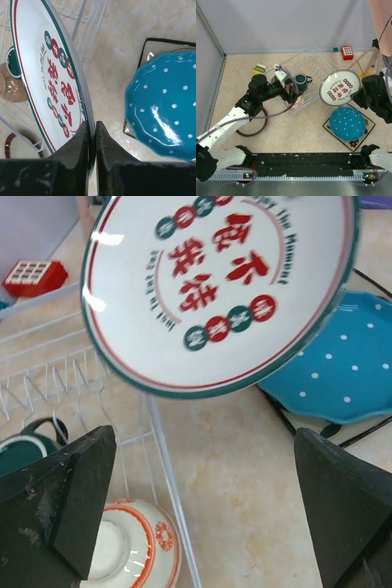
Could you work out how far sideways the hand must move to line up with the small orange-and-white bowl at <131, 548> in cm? 6.1 cm to the left
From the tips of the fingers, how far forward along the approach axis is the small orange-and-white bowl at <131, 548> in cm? 1.1 cm
